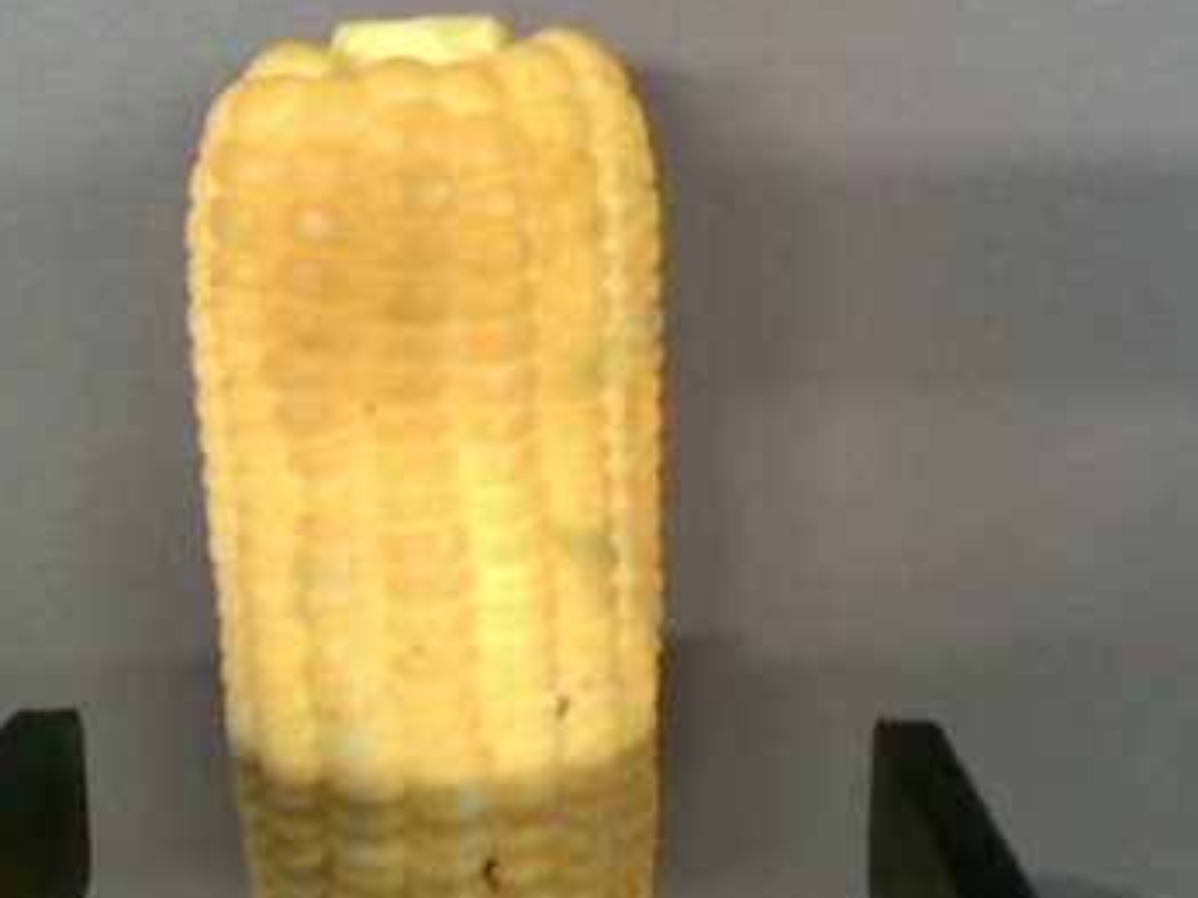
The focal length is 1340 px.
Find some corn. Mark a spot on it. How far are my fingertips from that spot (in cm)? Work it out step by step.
Where the fingertips would meet: pixel (490, 751), depth ≈ 16.4 cm
Corn: pixel (426, 215), depth ≈ 12.5 cm
Ahead = object depth - fingertip depth = 12.5 - 16.4 = -3.9 cm
Right of the fingertips ≈ -0.3 cm
Down from the fingertips ≈ -6.4 cm
Distance = √(ahead² + right² + down²) = √((-3.9)² + (-0.3)² + (-6.4)²) = 7.5 cm
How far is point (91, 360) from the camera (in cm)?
17.3
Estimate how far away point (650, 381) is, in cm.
14.2
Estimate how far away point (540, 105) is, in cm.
13.0
